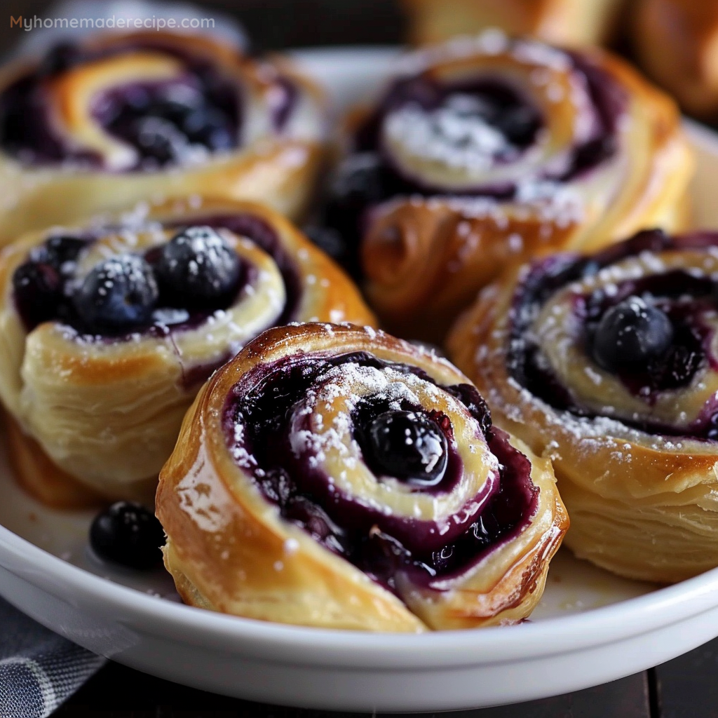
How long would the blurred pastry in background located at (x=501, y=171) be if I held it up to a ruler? roughly 3.3 inches
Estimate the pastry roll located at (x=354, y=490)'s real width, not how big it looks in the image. roughly 2.5 inches
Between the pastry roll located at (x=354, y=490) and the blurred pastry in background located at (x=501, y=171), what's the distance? roughly 4.9 inches
